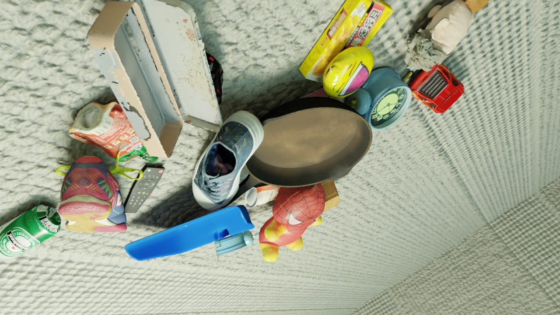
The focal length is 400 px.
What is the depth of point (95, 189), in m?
0.584
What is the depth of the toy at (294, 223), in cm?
87.7
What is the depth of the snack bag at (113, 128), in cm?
58.5
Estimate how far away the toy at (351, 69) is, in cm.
63.8
